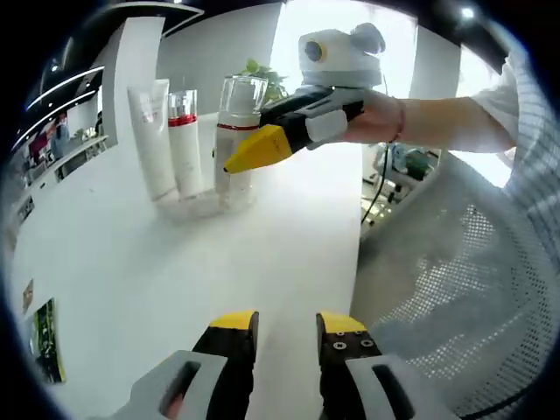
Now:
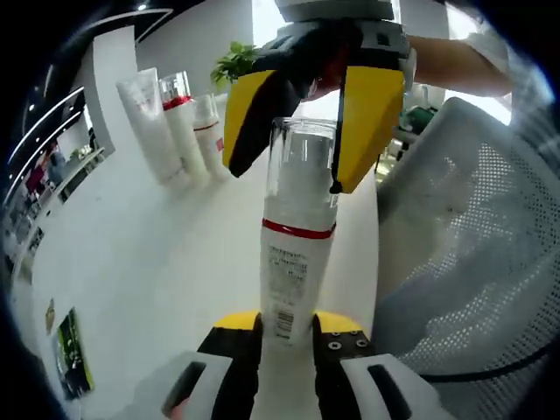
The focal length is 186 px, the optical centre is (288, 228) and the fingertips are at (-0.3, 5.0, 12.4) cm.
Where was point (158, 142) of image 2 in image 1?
[156, 158]
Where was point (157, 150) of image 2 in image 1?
[154, 165]
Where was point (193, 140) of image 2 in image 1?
[192, 162]
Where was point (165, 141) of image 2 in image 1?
[164, 158]
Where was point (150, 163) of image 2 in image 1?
[146, 176]
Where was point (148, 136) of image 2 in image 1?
[147, 151]
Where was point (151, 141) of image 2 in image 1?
[150, 156]
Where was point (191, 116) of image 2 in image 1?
[193, 137]
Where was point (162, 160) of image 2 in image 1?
[157, 176]
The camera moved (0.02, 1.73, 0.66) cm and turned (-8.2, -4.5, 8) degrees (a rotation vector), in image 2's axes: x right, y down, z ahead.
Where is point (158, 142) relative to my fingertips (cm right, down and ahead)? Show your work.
In image 1: (156, 158)
Lens distortion: too large to triangulate
Depth: about 16.4 cm
Right of the camera: about -15.6 cm
Down from the camera: about -10.3 cm
Offset = (right, down, depth) - fingertips = (-15.6, -10.3, 16.4) - (-0.3, 5.0, 12.4) = (-15.3, -15.3, 4.0) cm
Would closing now pinch that exact spot? no
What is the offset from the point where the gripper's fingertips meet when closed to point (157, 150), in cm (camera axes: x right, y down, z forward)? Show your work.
In image 1: (154, 165)
Lens distortion: too large to triangulate
Depth: about 16.7 cm
Right of the camera: about -15.7 cm
Down from the camera: about -9.4 cm
Offset = (right, down, depth) - fingertips = (-15.7, -9.4, 16.7) - (-0.3, 5.0, 12.4) = (-15.4, -14.4, 4.3) cm
Would closing now pinch that exact spot? no
